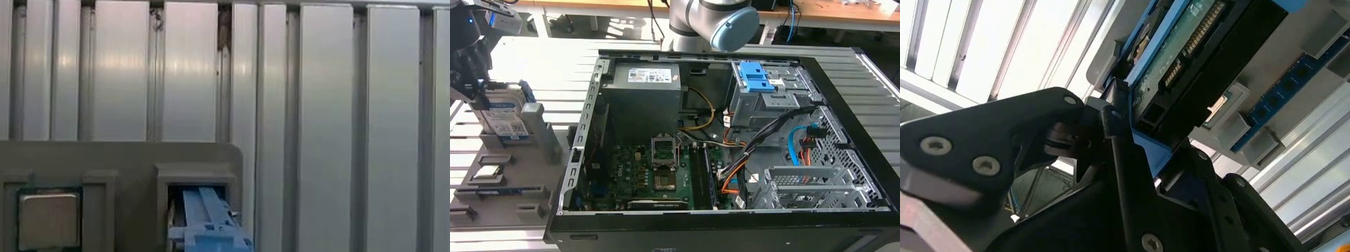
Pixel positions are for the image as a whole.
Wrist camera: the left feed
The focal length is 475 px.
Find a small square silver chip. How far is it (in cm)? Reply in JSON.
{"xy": [47, 221], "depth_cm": 25.4}
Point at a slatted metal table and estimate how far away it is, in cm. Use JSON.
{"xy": [396, 176], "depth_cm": 27.8}
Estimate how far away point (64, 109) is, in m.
0.274
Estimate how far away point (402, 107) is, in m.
0.279
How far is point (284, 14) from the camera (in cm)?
27.9
